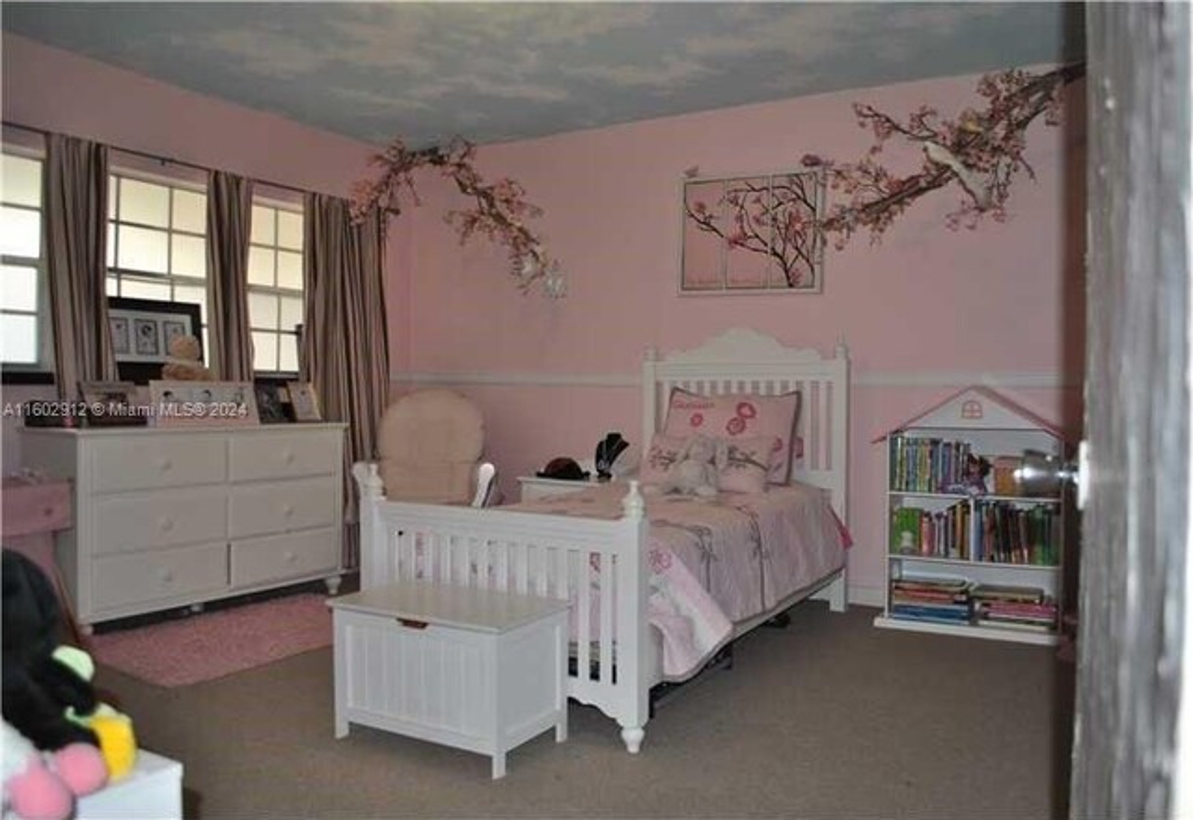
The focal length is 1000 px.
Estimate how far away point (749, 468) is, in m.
4.320
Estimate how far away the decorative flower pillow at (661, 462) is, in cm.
448.4
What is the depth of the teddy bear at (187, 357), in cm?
469.1
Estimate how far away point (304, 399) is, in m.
5.195
